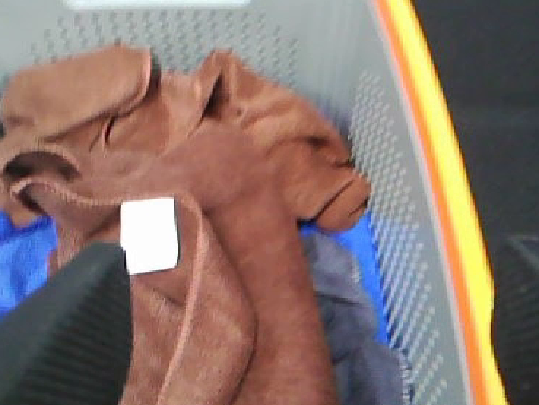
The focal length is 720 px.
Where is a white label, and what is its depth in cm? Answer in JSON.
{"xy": [149, 236], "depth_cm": 35.0}
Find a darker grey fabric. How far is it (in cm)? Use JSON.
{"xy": [364, 383], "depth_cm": 35.3}
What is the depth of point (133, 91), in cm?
45.0
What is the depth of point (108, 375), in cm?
10.7
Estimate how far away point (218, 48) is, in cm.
47.5
